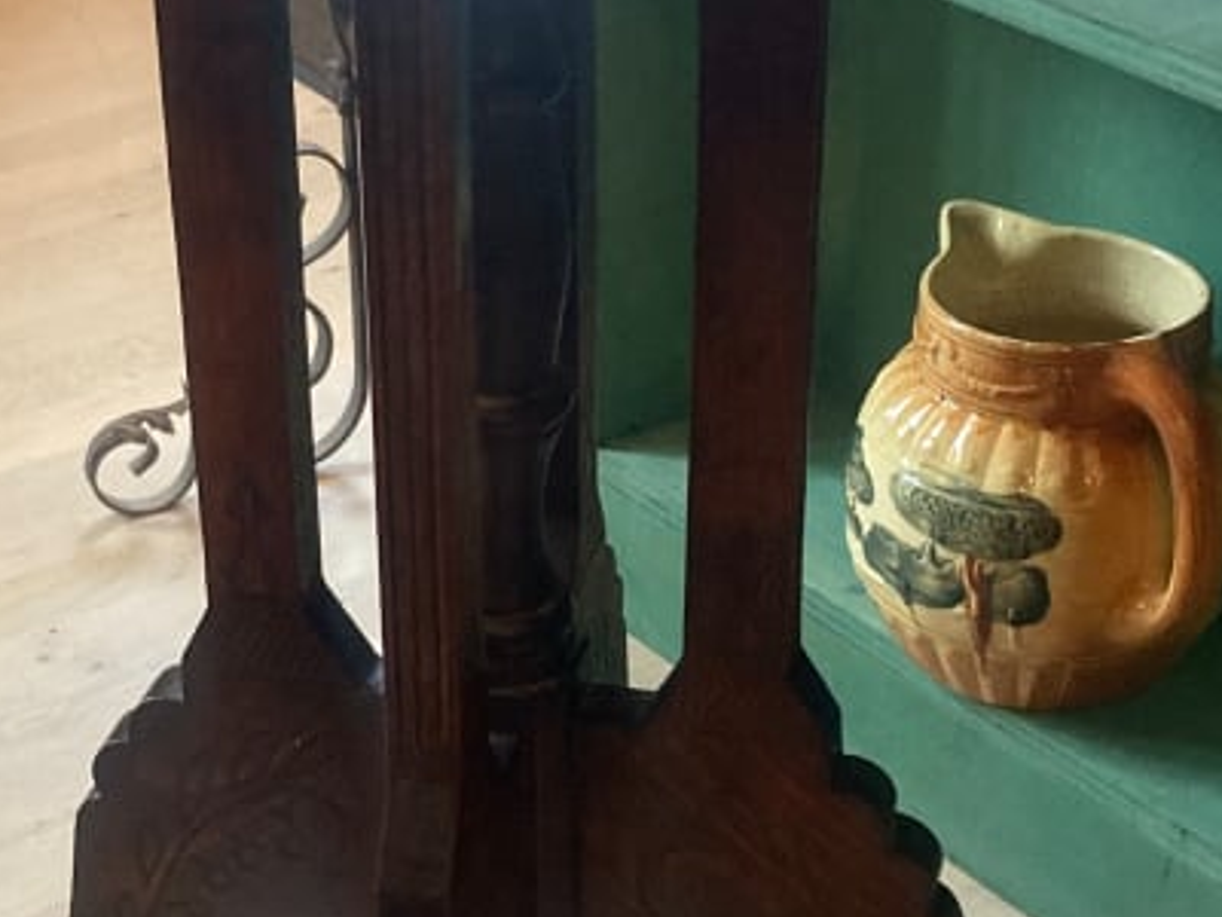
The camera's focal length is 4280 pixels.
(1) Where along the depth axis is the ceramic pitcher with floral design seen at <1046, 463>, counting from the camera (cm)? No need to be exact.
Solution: 167 centimeters.
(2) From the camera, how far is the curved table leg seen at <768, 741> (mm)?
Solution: 1400 millimeters.
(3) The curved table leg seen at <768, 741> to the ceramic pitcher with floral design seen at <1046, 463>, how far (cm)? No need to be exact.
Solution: 31 centimeters.
